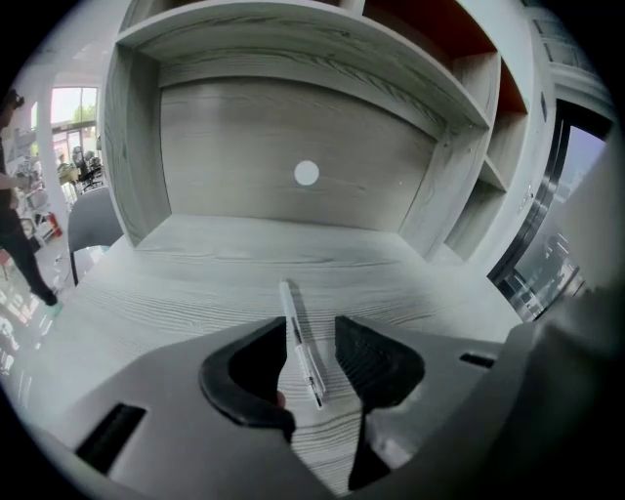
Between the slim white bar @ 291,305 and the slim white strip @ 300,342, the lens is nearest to the slim white strip.
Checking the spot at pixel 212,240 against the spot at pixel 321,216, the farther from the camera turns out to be the spot at pixel 321,216.
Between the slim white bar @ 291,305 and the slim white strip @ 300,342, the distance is 4.5 centimeters.
